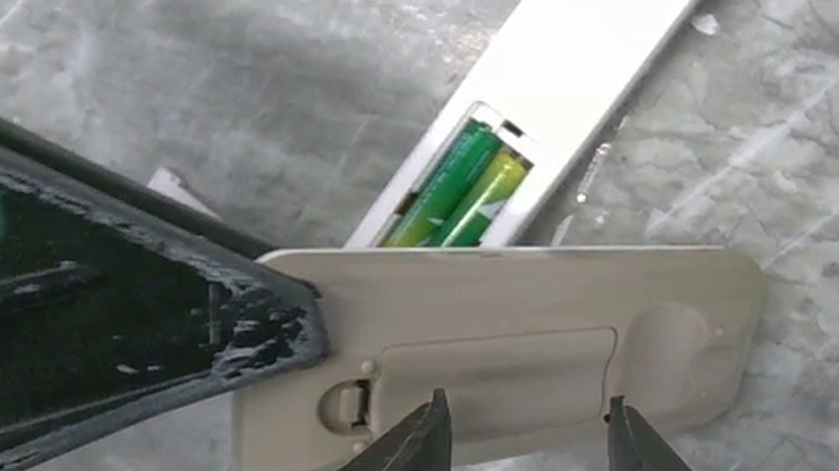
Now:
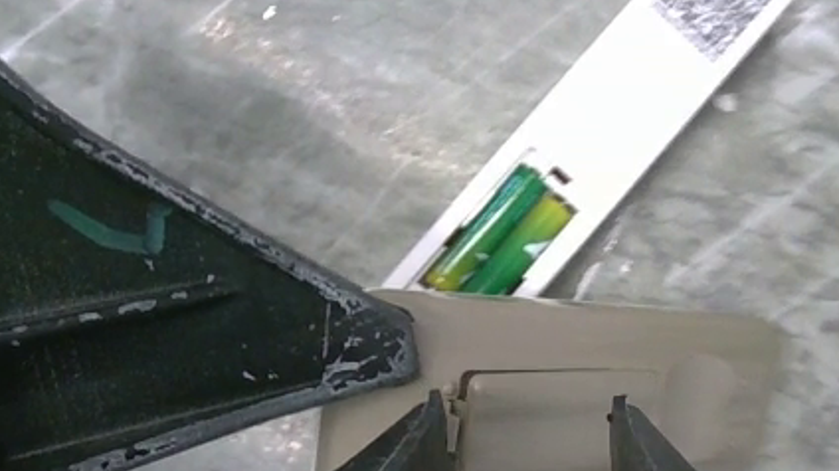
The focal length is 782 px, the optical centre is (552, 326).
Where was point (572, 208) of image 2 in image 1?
[528, 163]
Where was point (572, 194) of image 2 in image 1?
[527, 149]
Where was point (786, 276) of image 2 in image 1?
[782, 216]
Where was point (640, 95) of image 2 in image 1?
[593, 31]
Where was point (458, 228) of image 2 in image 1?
[409, 193]
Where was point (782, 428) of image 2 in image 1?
[780, 383]
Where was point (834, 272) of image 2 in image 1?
[837, 208]
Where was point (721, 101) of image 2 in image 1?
[700, 23]
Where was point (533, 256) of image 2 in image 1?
[489, 217]
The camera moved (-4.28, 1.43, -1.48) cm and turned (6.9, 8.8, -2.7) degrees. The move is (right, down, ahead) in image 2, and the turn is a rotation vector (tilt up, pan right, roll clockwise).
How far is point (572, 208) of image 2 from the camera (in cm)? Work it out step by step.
Same point in image 1: (528, 163)
Lens distortion: small
With the camera's turn undone = (528, 163) rotated by (-6.9, -8.8, 2.7) degrees = (413, 254)
Disparity in x = 413 − 572 = -159 px
Pixels from centre = 413 − 552 = -139 px
Depth = (focal length × move right − pixels from centre × move ahead) ÷ disparity = (782 × (-4.28) − (-139) × (-1.48)) ÷ (-159) = (-3346.96 − 205.72) ÷ (-159) = -3552.68 ÷ (-159) = 22.3 cm
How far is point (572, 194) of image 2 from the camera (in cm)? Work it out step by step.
Same point in image 1: (527, 149)
Lens distortion: small
With the camera's turn undone = (527, 149) rotated by (-6.9, -8.8, 2.7) degrees = (413, 240)
Disparity in x = 413 − 572 = -159 px
Pixels from centre = 413 − 552 = -139 px
Depth = (focal length × move right − pixels from centre × move ahead) ÷ disparity = (782 × (-4.28) − (-139) × (-1.48)) ÷ (-159) = (-3346.96 − 205.72) ÷ (-159) = -3552.68 ÷ (-159) = 22.3 cm
